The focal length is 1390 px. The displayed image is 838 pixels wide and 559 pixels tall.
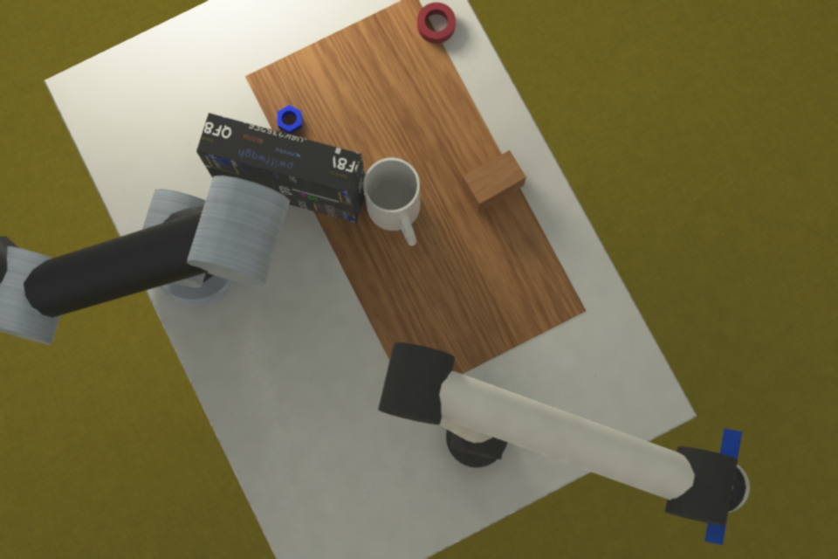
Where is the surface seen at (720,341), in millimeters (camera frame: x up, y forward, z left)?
(-115, 2585, -562)

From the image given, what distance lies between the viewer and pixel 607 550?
8.259 feet

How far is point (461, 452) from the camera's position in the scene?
1.769 meters

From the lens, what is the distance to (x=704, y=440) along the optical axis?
255.2 centimetres

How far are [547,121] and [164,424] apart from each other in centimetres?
92.2

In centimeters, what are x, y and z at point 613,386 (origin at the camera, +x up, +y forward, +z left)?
(-14.0, 181.8, -25.4)

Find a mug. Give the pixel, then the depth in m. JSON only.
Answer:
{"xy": [392, 194], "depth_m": 1.862}

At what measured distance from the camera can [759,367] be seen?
2576mm

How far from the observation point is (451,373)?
132.0 centimetres

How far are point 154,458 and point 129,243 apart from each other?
1062 millimetres

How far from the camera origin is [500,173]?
1821mm

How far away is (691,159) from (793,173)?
0.194 meters

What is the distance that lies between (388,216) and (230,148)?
22.1 centimetres

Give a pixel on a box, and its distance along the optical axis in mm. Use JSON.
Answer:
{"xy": [285, 165], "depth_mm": 1700}

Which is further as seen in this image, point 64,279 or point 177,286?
point 177,286

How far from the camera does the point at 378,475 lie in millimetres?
1799

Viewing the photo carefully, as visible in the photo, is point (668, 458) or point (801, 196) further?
point (801, 196)

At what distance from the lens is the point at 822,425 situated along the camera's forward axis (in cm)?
255.5

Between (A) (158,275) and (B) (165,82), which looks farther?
(B) (165,82)
